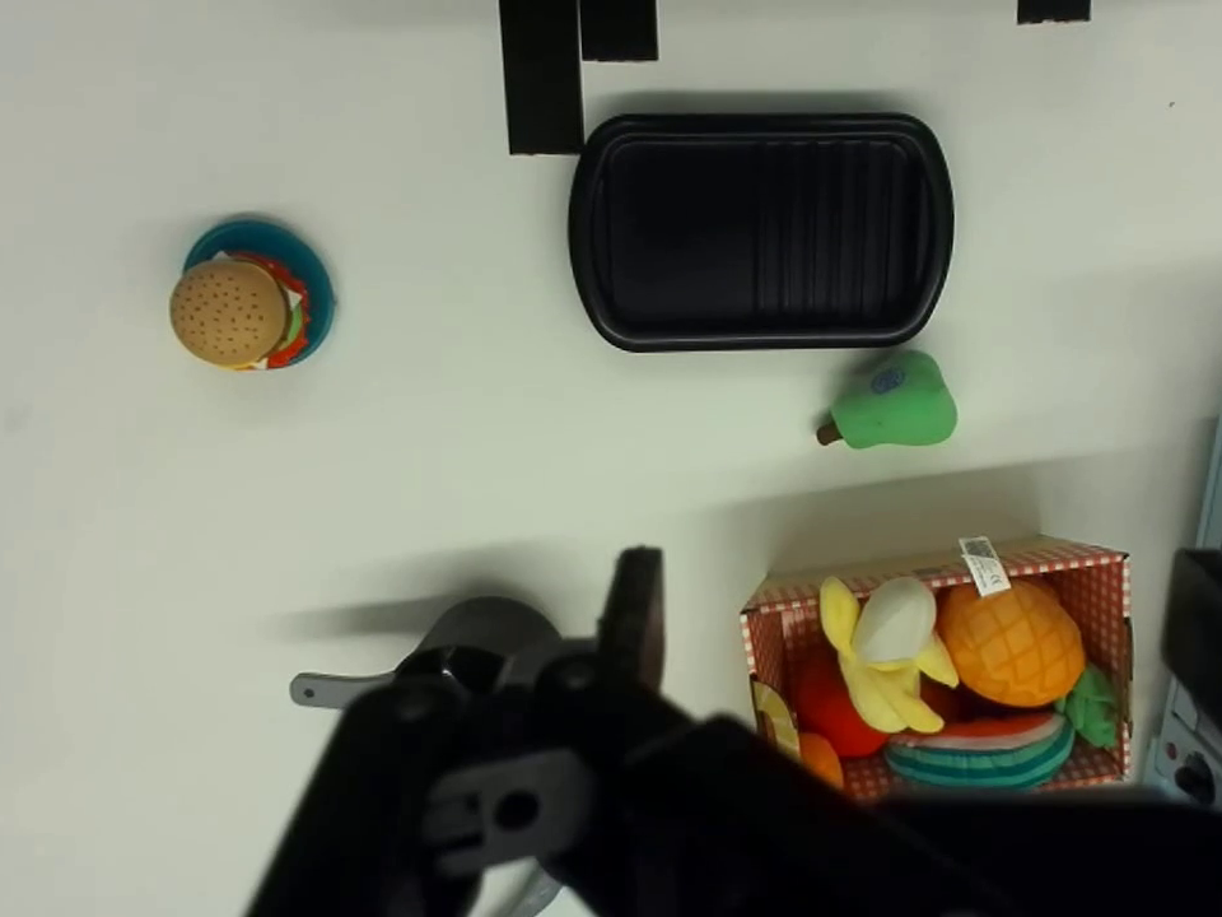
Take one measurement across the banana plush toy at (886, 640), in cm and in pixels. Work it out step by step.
Real span ≈ 9.2 cm
Edges: (872, 593), (913, 729)
Apparent span = √((913 − 872)² + (729 − 593)²) = 142 px
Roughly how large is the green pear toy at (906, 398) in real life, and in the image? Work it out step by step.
Real span ≈ 8.0 cm
Edges: (835, 402), (951, 397)
Apparent span = √((951 − 835)² + (402 − 397)²) = 116 px
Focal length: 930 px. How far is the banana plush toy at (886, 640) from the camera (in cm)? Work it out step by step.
Depth = focal length × real span / apparent span = 930 × 9.2 / 142 = 60.3 cm
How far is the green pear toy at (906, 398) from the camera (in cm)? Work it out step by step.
Depth = focal length × real span / apparent span = 930 × 8.0 / 116 = 64.1 cm
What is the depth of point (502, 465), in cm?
68.4
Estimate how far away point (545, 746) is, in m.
0.11
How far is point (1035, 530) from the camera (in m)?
0.73
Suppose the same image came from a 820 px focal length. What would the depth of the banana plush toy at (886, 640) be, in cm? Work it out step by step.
Depth = focal length × real span / apparent span = 820 × 9.2 / 142 = 53.1 cm
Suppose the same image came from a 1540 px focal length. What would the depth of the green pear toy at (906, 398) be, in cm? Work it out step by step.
Depth = focal length × real span / apparent span = 1540 × 8.0 / 116 = 106.2 cm
